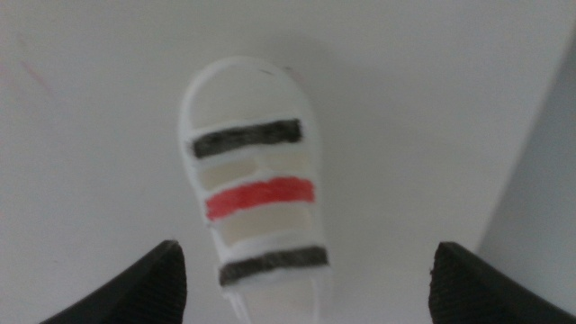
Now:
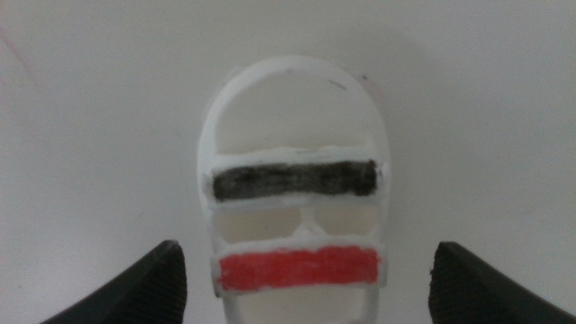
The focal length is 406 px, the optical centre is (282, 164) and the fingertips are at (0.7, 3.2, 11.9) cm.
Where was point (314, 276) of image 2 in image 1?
[269, 197]
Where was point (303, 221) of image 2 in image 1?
[258, 166]
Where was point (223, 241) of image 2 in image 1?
[206, 190]
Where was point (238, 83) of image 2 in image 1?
[198, 80]
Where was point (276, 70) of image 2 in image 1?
[223, 67]
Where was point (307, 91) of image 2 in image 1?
[245, 81]
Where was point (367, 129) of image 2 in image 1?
[292, 101]
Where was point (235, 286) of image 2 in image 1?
[218, 215]
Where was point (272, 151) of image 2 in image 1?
[229, 121]
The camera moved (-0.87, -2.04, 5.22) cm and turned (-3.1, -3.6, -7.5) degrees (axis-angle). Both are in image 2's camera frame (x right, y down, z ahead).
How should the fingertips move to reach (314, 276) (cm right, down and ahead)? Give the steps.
In image 1: (269, 197)
Lens distortion: small
Without the rotation = (269, 197) rotated by (3.1, 3.6, 7.5) degrees = (292, 175)
Shift in y = 175 - 276 = -101 px
Pixels from centre = 175 - 164 = 11 px
Depth = (focal length * move down - pixels from centre * move ahead) / shift = (406 * (-2.04) - 11 * 5.22) / (-101) = (-828.24 - 57.42) / (-101) = -885.66 / (-101) = 8.8 cm
Right of the camera = (x - centre x) * depth / focal length = (314 - 282) * 8.8 / 406 = 0.7 cm
Down from the camera = (y - centre y) * depth / focal length = (276 - 164) * 8.8 / 406 = 2.4 cm
From the fingertips = (right, down, depth) - fingertips = (0.7, 2.4, 8.8) - (0.7, 3.2, 11.9) = (0.0, -0.8, -3.1) cm
Between the fingers? no
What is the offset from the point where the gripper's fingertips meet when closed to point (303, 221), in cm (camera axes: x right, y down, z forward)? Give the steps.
In image 1: (258, 166)
Lens distortion: small
Without the rotation = (258, 166) rotated by (3.1, 3.6, 7.5) degrees = (285, 143)
Shift in y = 143 - 221 = -78 px
Pixels from centre = 143 - 164 = -21 px
Depth = (focal length * move down - pixels from centre * move ahead) / shift = (406 * (-2.04) - (-21) * 5.22) / (-78) = (-828.24 - (-109.62)) / (-78) = -718.62 / (-78) = 9.2 cm
Right of the camera = (x - centre x) * depth / focal length = (303 - 282) * 9.2 / 406 = 0.5 cm
Down from the camera = (y - centre y) * depth / focal length = (221 - 164) * 9.2 / 406 = 1.3 cm
From the fingertips = (right, down, depth) - fingertips = (0.5, 1.3, 9.2) - (0.7, 3.2, 11.9) = (-0.2, -1.9, -2.7) cm
Between the fingers? no
